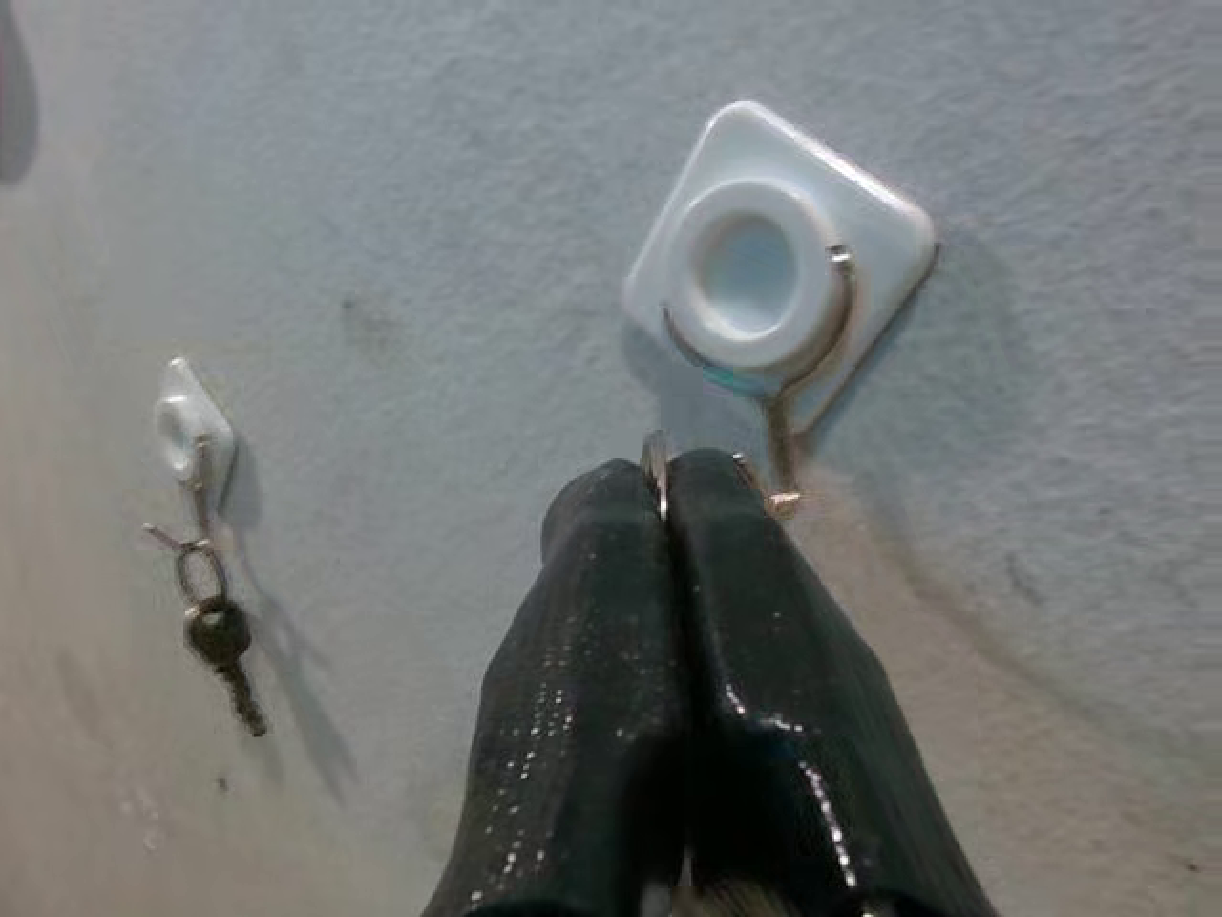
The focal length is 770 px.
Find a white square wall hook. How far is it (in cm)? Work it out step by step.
Location: (739, 285)
Edge pixels: (706, 374), (843, 157)
Apparent size = √((843 − 706)² + (374 − 157)²) = 257 px
Physical size ≈ 3.9 cm
Distance from the camera = focal length × physical size / apparent size = 770 × 3.9 / 257 = 11.7 cm
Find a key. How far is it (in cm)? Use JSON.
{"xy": [218, 629], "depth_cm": 26.9}
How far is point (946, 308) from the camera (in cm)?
10.9
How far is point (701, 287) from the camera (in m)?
0.13
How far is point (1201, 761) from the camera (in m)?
0.10
